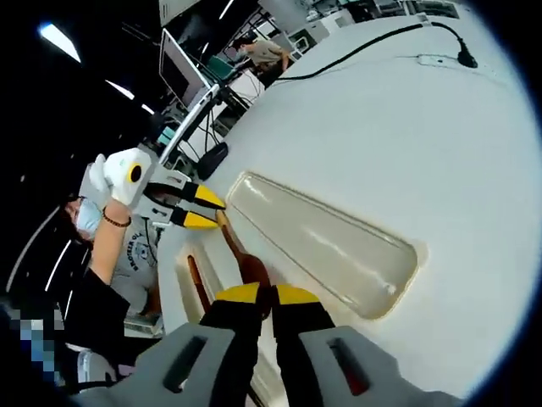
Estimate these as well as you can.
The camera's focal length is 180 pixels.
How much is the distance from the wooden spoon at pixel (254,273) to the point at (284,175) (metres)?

0.111 m.

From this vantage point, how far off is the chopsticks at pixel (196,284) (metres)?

0.194 m.

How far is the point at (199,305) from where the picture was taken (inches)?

7.3 in.

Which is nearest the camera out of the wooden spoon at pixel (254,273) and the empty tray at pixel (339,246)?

The empty tray.

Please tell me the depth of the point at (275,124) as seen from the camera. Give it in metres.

0.286 m.

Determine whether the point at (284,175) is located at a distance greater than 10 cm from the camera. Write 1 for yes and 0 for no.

1

